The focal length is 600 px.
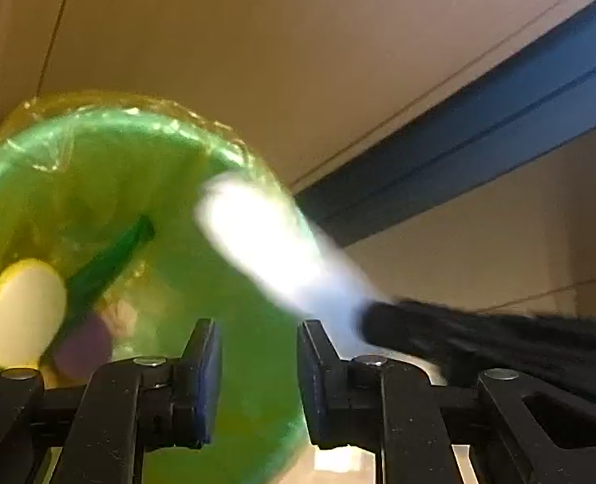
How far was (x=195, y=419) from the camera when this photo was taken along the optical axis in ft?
0.330

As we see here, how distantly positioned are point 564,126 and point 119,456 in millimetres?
522

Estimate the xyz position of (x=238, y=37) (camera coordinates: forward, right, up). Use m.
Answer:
(0.465, -0.048, 0.166)

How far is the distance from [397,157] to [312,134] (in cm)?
13.4

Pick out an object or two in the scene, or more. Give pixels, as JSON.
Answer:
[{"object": "green bin", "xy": [95, 127]}, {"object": "green strip", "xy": [111, 266]}, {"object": "purple scrap", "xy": [79, 350]}]

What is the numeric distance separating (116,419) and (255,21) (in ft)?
1.364

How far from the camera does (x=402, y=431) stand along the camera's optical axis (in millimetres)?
83

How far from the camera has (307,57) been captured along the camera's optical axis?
49.3 cm

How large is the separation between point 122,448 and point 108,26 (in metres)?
0.441

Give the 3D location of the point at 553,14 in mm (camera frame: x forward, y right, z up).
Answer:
(423, 209, 178)

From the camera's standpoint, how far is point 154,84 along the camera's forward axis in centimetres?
52.3

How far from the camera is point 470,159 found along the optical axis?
23.76 inches

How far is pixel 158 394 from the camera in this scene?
3.94 inches

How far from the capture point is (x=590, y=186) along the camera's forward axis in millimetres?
551

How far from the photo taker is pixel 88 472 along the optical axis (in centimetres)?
6.9
